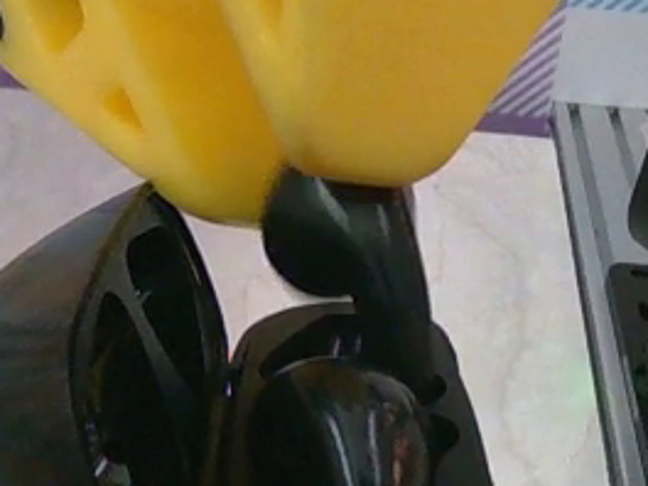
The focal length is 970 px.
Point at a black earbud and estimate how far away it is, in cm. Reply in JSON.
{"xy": [335, 236], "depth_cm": 7.8}
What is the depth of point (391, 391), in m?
0.065
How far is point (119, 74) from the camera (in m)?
0.085
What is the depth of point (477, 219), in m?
0.592
